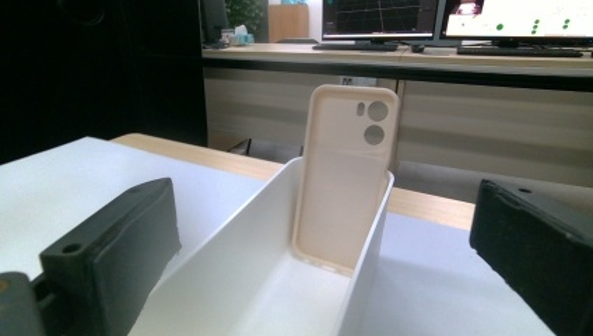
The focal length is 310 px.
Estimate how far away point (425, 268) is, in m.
0.29
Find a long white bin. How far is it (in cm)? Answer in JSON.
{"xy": [244, 290], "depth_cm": 24.0}
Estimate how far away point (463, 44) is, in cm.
145.0
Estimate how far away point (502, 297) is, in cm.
26.2
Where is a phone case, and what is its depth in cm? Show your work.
Location: (348, 153)
Opposite edges: (333, 268), (357, 87)
Size in pixels = sqrt((357 - 333)^2 + (268 - 87)^2) = 183 px
Actual size ≈ 17.1 cm
Distance = focal length * actual size / size in pixels = 310 * 17.1 / 183 = 29.0 cm
